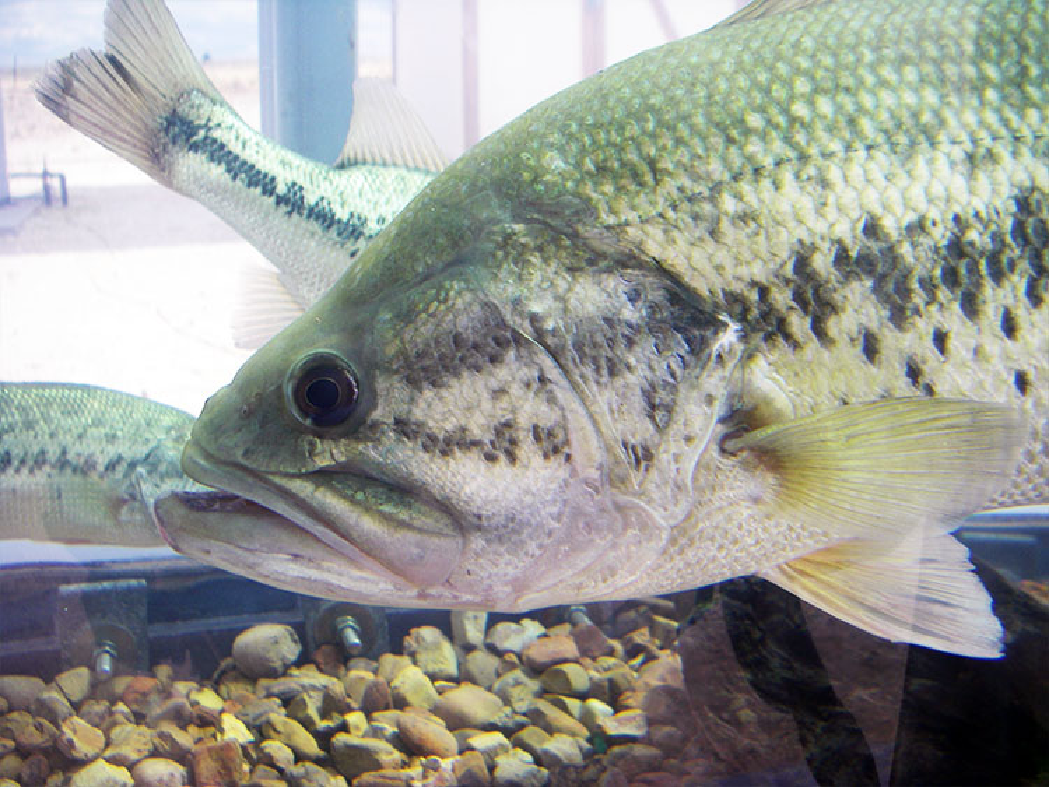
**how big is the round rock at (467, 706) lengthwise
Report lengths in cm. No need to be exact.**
3 centimetres.

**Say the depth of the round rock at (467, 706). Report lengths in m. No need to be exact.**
0.48 metres.

